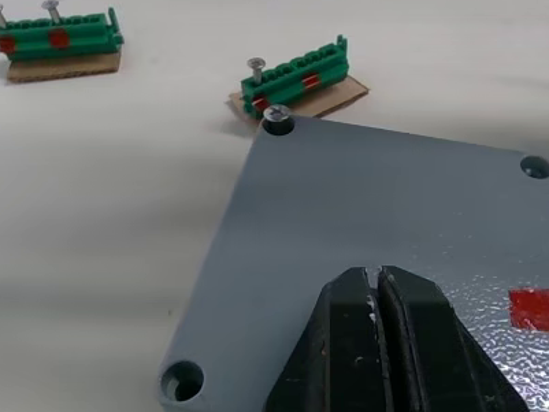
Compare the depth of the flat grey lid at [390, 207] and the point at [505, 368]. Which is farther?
the flat grey lid at [390, 207]
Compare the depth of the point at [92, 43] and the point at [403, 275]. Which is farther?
the point at [92, 43]
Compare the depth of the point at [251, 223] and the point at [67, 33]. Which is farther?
the point at [67, 33]
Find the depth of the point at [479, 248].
11.0 centimetres
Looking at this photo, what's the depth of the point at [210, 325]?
9.8 centimetres
